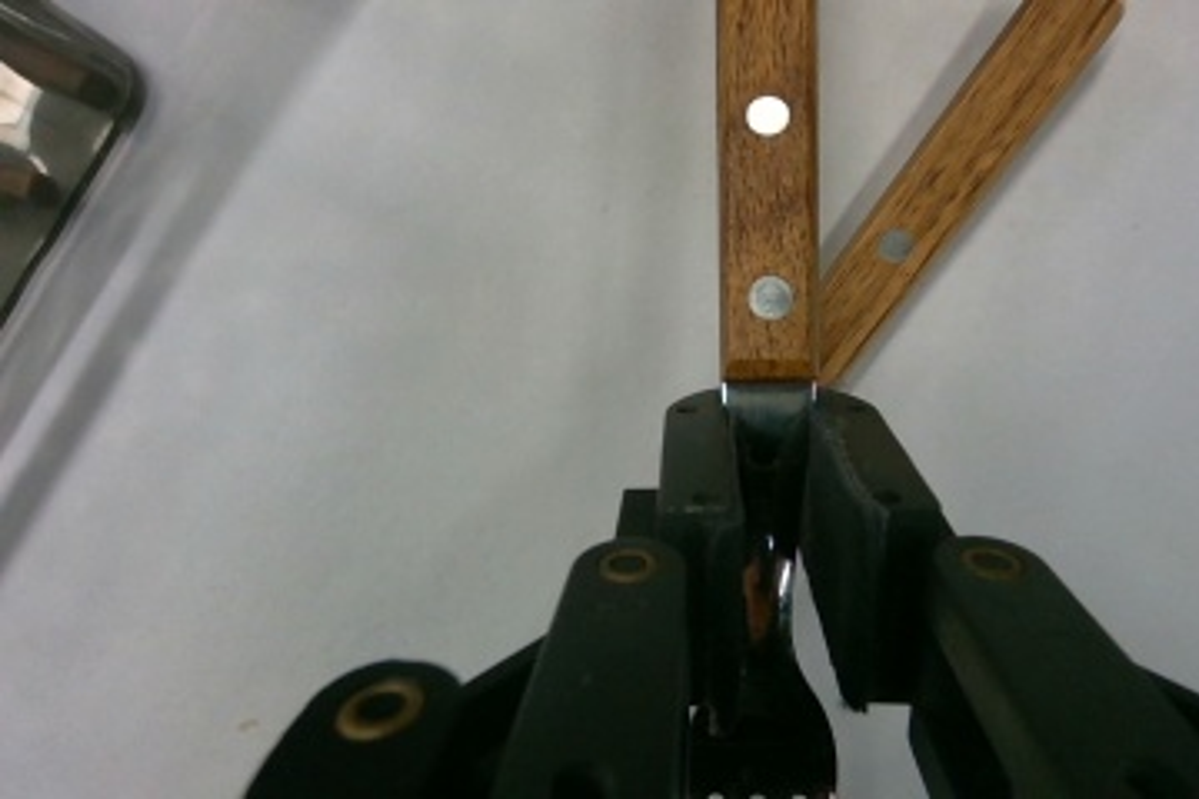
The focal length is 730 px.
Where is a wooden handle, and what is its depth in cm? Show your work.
Position in the image: (894, 258)
Endpoints: (917, 149), (981, 197)
Size in the image = sqrt((981 - 917)^2 + (197 - 149)^2) = 80 px
Actual size: about 1.4 cm
Depth = focal length * actual size / size in the image = 730 * 1.4 / 80 = 12.8 cm
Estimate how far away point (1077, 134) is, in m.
0.138
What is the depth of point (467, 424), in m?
0.137
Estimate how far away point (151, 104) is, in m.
0.147
